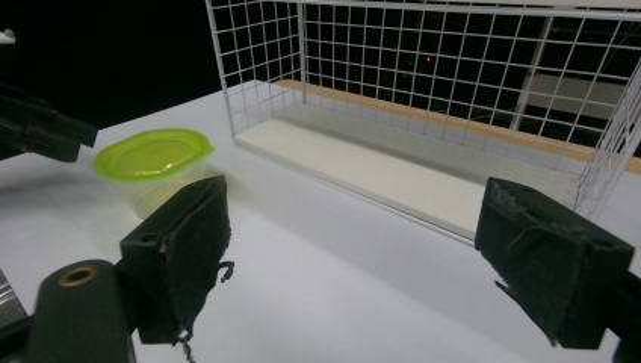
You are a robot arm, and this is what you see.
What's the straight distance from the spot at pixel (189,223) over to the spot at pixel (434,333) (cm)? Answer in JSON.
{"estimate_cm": 21.1}

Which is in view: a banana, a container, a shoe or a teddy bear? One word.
Container

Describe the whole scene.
A white table holds a clear container with a bright green lid on the left and a white wire rack with a pale base behind. Dark gripper fingers reach in from both sides at the front, and another dark robot part shows at the left edge. The background is mostly dark.

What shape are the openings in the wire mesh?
Small squares or rectangles

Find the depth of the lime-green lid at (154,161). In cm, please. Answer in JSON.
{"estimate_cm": 31.7}

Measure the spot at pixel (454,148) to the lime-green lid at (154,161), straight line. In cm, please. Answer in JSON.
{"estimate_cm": 34.1}

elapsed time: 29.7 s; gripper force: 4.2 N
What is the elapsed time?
The elapsed time is 29.7 s.

